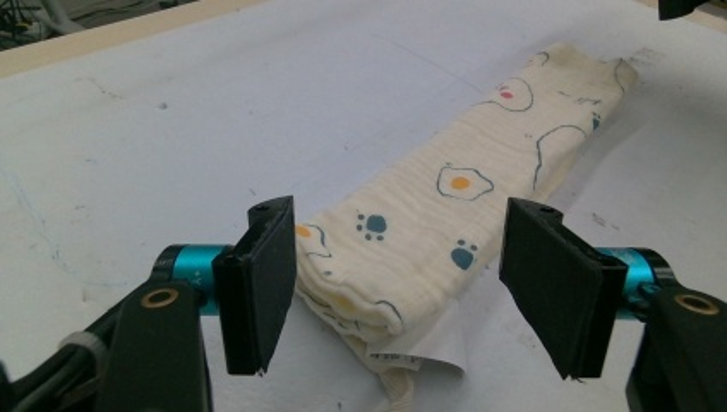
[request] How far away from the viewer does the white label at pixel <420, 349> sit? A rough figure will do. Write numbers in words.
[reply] six inches
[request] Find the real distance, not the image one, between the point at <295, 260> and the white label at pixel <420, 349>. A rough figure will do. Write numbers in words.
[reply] three inches
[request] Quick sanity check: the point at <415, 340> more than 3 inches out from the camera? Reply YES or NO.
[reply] YES
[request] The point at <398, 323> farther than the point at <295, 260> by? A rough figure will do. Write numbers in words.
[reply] one inch
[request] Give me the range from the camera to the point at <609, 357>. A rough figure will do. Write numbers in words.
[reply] seven inches
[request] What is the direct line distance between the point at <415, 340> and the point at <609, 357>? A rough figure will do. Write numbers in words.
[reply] four inches
